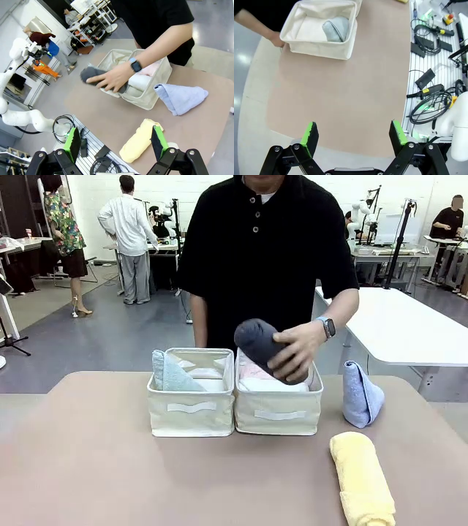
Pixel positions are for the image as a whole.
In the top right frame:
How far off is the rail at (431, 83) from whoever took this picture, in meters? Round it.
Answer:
0.69 meters
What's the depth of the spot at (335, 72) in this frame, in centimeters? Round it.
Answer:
54 centimeters
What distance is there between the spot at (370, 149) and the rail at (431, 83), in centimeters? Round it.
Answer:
52 centimeters
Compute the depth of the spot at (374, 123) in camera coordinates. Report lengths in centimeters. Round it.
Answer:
52 centimeters
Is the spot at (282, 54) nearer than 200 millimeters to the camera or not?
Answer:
no
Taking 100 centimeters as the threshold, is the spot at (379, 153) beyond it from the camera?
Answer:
no
